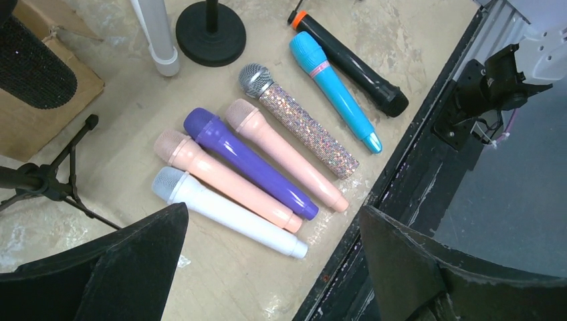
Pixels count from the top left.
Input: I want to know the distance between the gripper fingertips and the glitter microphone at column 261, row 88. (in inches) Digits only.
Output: 12.3
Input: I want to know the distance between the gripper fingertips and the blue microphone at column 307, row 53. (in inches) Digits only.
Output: 14.7
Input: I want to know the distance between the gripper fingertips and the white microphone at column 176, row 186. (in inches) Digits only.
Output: 10.4
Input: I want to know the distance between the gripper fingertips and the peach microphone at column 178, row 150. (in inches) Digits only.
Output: 10.7
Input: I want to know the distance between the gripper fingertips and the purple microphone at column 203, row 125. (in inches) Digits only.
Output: 11.0
